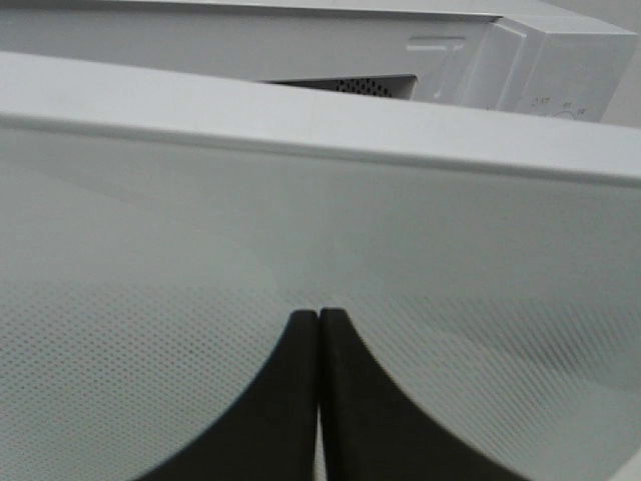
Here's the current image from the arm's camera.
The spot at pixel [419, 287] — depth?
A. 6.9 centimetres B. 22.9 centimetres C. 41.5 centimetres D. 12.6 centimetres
D
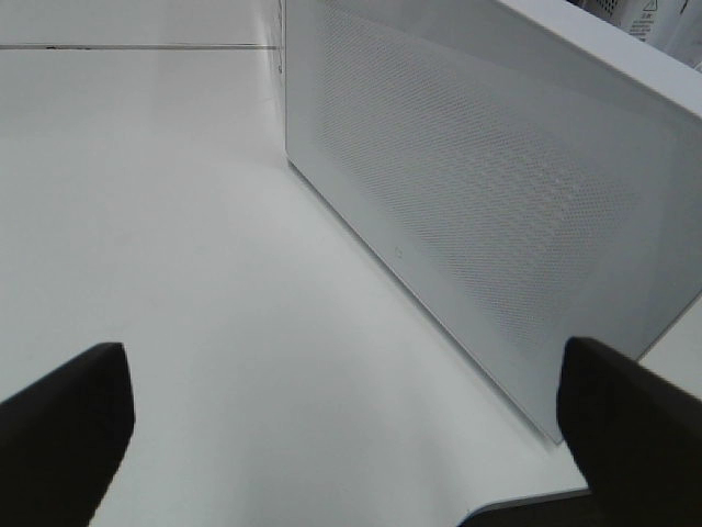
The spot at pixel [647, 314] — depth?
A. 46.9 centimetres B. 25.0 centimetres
B
